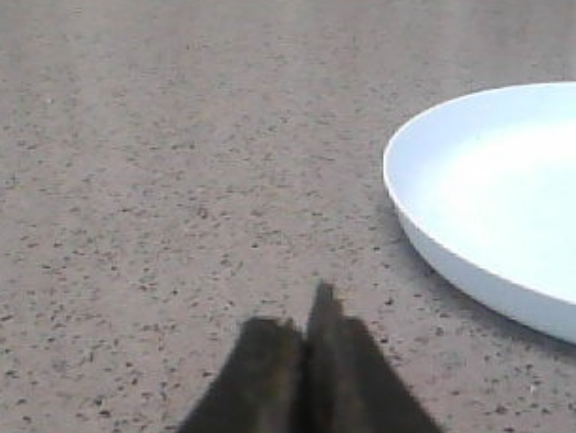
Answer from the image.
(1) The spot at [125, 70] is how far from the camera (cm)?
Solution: 46.9 cm
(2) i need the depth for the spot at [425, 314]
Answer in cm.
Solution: 27.2 cm
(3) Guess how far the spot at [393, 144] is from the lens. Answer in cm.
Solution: 33.0 cm
